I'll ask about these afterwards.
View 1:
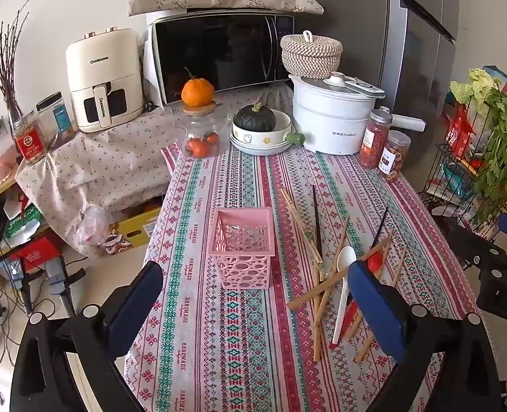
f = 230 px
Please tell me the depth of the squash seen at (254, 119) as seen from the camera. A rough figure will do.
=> 518 mm
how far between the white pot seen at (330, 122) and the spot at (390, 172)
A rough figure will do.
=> 188 mm
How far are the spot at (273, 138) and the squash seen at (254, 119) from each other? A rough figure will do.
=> 67 mm
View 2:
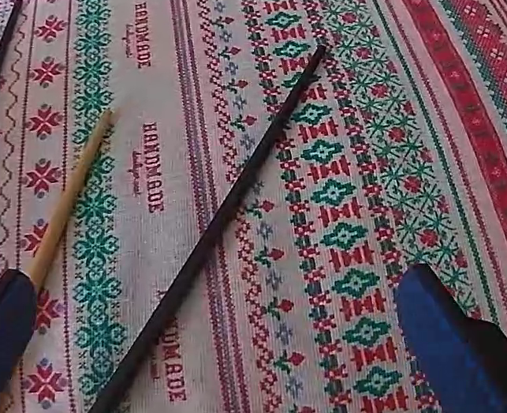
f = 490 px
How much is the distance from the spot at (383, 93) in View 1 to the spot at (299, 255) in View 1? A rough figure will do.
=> 411 mm
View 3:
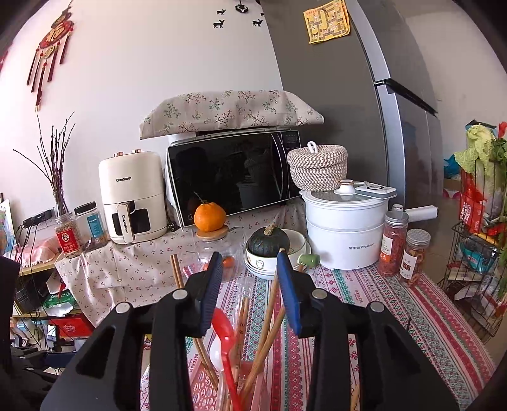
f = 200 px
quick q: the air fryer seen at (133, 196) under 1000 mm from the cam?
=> yes
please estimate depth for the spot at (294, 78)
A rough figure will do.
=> 793 mm
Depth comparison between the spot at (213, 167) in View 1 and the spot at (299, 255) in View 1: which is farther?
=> the spot at (213, 167) in View 1
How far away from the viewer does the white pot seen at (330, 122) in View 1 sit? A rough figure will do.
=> 490 mm
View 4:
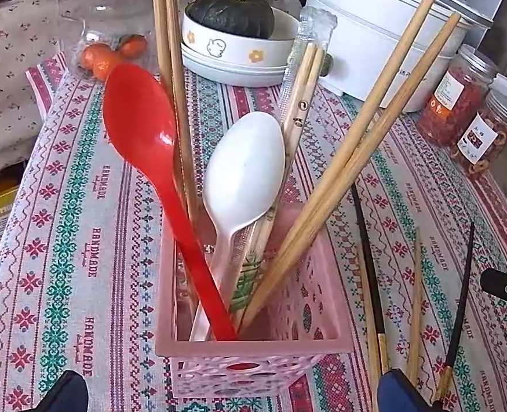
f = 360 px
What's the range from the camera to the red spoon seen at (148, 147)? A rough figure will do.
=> 137 mm
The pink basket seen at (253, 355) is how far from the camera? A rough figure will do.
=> 126 mm
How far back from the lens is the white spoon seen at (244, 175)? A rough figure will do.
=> 150 mm
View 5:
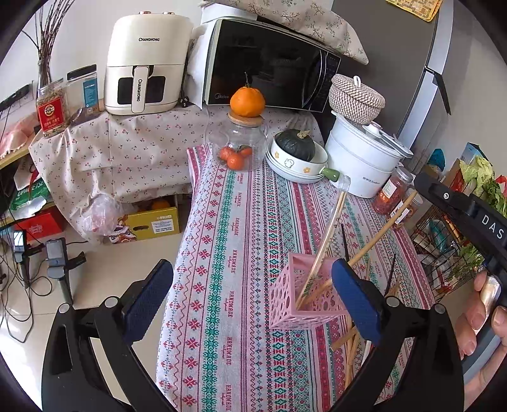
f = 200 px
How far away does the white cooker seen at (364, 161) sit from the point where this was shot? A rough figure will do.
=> 426 mm
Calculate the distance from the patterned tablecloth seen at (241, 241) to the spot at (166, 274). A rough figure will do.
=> 242 mm
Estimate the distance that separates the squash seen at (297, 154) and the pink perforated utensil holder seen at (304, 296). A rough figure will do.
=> 324 mm
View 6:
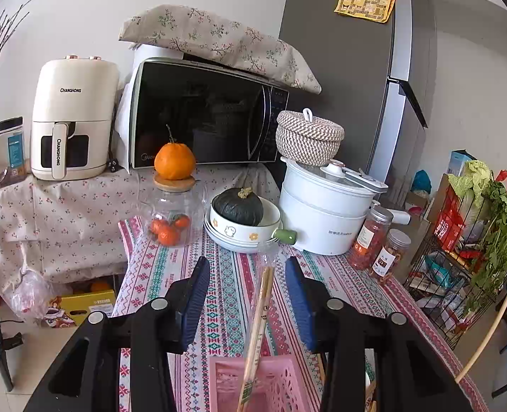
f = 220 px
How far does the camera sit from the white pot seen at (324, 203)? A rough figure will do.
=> 426 mm
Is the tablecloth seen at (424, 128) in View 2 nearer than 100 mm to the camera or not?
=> no
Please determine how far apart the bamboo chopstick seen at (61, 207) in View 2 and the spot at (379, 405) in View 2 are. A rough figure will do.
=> 140 mm
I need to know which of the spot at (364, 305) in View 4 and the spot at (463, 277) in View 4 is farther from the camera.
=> the spot at (463, 277) in View 4
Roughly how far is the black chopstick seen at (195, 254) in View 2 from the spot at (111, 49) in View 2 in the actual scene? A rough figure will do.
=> 111 mm
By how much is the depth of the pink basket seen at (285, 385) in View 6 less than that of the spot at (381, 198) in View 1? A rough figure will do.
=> 302 mm
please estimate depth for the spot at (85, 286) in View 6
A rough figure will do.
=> 450 mm
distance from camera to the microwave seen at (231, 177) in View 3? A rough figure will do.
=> 595 mm
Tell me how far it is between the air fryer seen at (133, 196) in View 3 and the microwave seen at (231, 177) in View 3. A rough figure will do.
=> 319 mm
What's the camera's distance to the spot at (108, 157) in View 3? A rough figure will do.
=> 666 mm
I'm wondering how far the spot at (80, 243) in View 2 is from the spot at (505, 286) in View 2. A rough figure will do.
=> 162 mm
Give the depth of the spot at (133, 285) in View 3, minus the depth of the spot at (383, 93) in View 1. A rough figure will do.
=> 110 mm
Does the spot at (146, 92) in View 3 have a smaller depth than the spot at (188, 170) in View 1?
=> no
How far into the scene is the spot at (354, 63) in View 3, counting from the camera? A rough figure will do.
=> 473 mm
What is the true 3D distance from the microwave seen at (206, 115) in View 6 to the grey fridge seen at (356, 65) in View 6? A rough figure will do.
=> 548 mm
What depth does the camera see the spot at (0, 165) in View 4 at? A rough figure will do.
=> 489 mm
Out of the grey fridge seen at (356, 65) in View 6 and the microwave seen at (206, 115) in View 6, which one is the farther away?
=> the grey fridge
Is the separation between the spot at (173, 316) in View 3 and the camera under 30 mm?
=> no
